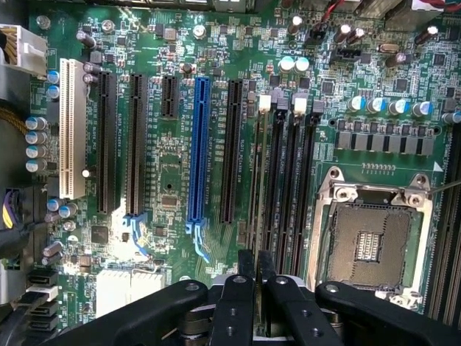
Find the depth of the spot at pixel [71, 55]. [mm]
That's 189 mm.
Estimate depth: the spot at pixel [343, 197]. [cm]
The camera is 18.8 cm from the spot at pixel [343, 197].
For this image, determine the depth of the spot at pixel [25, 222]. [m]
About 0.179 m from the camera.
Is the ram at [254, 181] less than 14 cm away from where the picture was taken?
No.
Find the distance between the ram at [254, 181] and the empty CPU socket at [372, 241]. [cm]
The distance is about 8.8 cm.
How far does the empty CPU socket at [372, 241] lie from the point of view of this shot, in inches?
About 7.5 in from the camera.
